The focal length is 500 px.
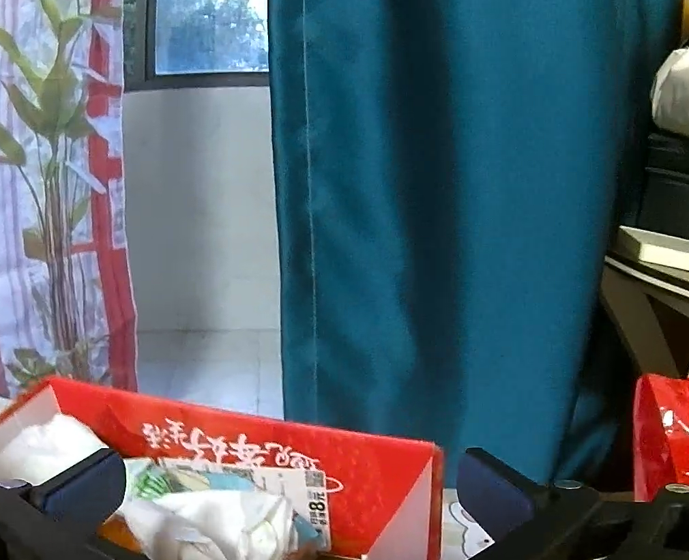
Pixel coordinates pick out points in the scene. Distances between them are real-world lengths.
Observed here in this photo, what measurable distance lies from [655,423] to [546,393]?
0.180 metres

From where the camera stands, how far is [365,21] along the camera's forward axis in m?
0.372

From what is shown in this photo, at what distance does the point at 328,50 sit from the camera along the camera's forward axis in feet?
1.265

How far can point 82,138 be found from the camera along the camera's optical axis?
83.3cm

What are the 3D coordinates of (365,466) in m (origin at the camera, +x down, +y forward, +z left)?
(0.120, 0.315, -0.015)

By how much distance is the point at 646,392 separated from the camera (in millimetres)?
242

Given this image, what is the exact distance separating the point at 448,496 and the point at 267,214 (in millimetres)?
1616

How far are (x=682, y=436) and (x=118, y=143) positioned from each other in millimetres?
1024

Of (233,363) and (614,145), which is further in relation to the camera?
(233,363)

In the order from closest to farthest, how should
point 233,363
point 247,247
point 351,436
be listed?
point 351,436 < point 233,363 < point 247,247

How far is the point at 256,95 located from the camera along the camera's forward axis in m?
1.837

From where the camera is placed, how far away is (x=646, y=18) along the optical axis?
0.444 metres

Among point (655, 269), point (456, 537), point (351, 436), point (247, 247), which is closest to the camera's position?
point (351, 436)

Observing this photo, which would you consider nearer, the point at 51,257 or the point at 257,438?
the point at 257,438

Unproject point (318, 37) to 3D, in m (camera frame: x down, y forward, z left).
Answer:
(-0.198, 0.384, 0.017)

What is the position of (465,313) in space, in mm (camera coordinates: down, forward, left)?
(26, 414, -100)

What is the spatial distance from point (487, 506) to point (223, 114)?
1.926m

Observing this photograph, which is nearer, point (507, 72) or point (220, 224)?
point (507, 72)

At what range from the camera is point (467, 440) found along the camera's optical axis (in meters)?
0.458

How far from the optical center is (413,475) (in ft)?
1.021

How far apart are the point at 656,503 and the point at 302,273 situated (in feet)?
1.253

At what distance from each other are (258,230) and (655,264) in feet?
5.615

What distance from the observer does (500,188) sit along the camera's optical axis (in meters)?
0.366
